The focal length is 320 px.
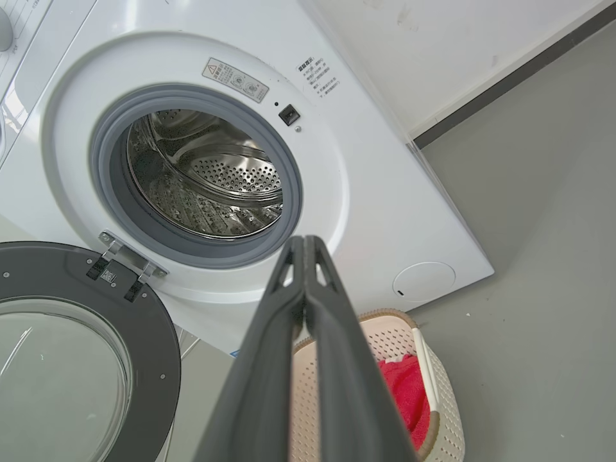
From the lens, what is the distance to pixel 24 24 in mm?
359

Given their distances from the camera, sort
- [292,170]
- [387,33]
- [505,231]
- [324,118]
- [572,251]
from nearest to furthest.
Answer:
[324,118] < [292,170] < [572,251] < [505,231] < [387,33]

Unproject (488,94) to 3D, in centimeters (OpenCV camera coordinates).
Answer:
(53.5, -40.8, 94.2)

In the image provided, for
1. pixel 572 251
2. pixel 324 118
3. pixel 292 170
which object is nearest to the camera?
pixel 324 118

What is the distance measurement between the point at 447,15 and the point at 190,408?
139.4cm

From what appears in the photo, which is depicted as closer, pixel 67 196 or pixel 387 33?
pixel 67 196

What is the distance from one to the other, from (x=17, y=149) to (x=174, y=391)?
1.587ft

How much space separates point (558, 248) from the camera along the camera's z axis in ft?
1.875

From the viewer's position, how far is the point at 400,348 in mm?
599

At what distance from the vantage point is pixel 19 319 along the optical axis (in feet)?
1.474

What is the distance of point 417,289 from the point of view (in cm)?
61.9

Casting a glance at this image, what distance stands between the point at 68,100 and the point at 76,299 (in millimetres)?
311

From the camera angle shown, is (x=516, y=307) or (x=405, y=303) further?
(x=405, y=303)

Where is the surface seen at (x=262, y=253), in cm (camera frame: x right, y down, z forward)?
(-8.7, 4.2, 59.4)

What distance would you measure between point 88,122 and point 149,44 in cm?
15.8

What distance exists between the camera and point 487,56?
0.887 m

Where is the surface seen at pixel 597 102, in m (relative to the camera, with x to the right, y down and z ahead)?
(0.649, -0.288, 0.700)

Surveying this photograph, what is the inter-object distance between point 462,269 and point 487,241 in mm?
143

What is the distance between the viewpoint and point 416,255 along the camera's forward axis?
1.846ft

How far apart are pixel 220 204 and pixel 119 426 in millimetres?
596

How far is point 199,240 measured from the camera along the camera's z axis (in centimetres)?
65.7

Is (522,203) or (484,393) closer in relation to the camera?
(484,393)

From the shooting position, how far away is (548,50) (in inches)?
34.10
